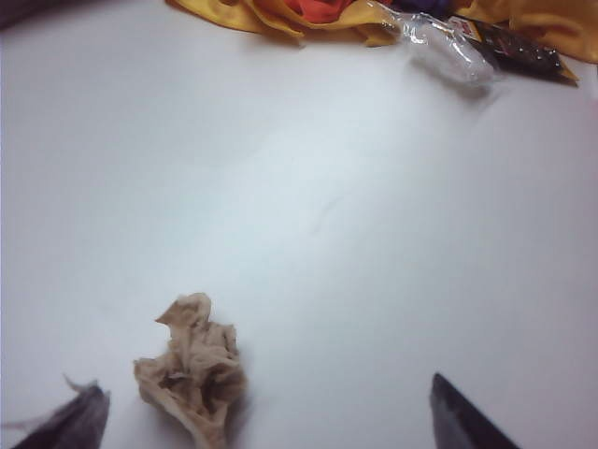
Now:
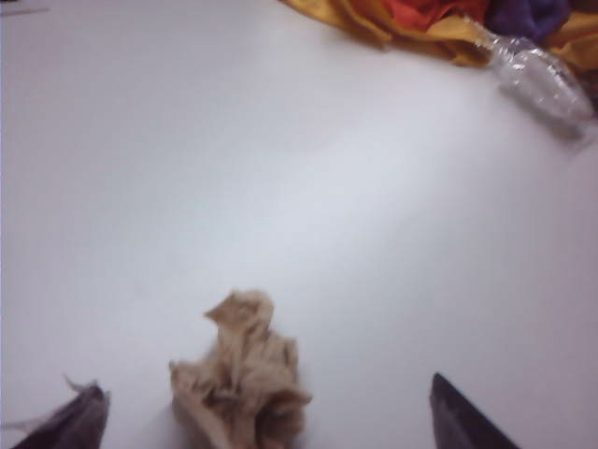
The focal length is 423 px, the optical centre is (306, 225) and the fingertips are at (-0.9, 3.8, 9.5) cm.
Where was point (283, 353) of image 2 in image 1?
[222, 337]
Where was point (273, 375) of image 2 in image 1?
[210, 355]
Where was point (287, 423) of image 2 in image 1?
[228, 387]
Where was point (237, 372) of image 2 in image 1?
[186, 358]
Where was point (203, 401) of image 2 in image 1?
[159, 384]
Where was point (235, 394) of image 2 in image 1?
[187, 373]
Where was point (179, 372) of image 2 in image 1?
[140, 366]
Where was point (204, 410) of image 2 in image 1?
[160, 389]
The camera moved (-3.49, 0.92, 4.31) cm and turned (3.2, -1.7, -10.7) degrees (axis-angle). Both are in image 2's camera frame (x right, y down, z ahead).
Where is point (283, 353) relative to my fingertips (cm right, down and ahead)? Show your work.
Same point in image 1: (222, 337)
Lens distortion: small
Without the rotation = (222, 337) rotated by (-3.2, 1.7, 10.7) degrees = (212, 345)
Shift in x = 212 - 283 = -71 px
Pixels from centre = 212 - 306 = -94 px
Depth = (focal length * move right - pixels from centre * move ahead) / shift = (423 * (-3.49) - (-94) * 4.31) / (-71) = (-1476.27 - (-405.14)) / (-71) = -1071.13 / (-71) = 15.1 cm
Right of the camera = (x - centre x) * depth / focal length = (283 - 306) * 15.1 / 423 = -0.8 cm
Down from the camera = (y - centre y) * depth / focal length = (353 - 225) * 15.1 / 423 = 4.6 cm
Offset = (right, down, depth) - fingertips = (-0.8, 4.6, 15.1) - (-0.9, 3.8, 9.5) = (0.1, 0.8, 5.6) cm
Would closing now pinch that exact spot? no
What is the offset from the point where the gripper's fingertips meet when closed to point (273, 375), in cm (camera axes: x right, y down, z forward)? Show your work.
Same point in image 1: (210, 355)
Lens distortion: small
Without the rotation = (210, 355) rotated by (-3.2, 1.7, 10.7) degrees = (197, 361)
Shift in x = 197 - 273 = -76 px
Pixels from centre = 197 - 306 = -109 px
Depth = (focal length * move right - pixels from centre * move ahead) / shift = (423 * (-3.49) - (-109) * 4.31) / (-76) = (-1476.27 - (-469.79)) / (-76) = -1006.48 / (-76) = 13.2 cm
Right of the camera = (x - centre x) * depth / focal length = (273 - 306) * 13.2 / 423 = -1.0 cm
Down from the camera = (y - centre y) * depth / focal length = (375 - 225) * 13.2 / 423 = 4.7 cm
Offset = (right, down, depth) - fingertips = (-1.0, 4.7, 13.2) - (-0.9, 3.8, 9.5) = (-0.1, 0.9, 3.7) cm
Would closing now pinch that exact spot? no
